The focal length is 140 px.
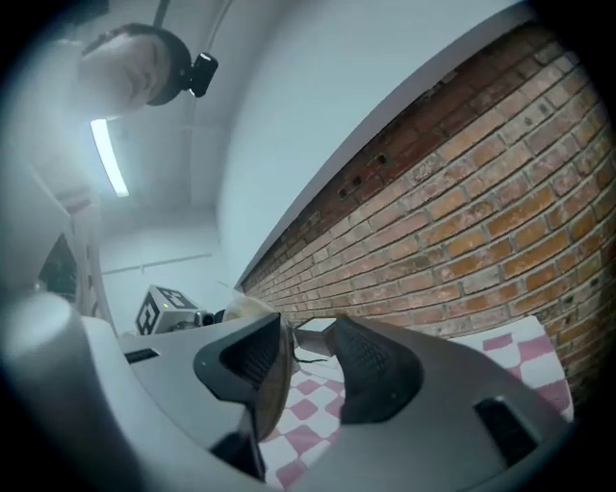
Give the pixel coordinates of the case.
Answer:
(252, 308)

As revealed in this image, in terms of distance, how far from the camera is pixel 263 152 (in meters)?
0.729

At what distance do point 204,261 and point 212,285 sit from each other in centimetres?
44.2

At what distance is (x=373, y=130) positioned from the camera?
0.346 m

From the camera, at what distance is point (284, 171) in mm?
601

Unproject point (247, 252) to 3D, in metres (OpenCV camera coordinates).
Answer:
(-0.517, 0.060, 1.170)

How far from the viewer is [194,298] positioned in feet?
6.127

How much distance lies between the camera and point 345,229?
58.0cm

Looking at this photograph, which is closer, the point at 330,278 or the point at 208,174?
the point at 330,278

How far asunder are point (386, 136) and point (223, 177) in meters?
1.904

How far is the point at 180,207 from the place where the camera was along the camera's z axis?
2.201 meters

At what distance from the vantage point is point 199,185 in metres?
1.976

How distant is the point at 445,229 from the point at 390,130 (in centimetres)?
35.3

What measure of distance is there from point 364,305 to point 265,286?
42.44 inches

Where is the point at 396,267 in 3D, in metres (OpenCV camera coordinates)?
(0.287, 0.075, 0.440)

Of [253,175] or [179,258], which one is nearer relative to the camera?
[253,175]

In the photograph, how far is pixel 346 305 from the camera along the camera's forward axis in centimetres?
62.8
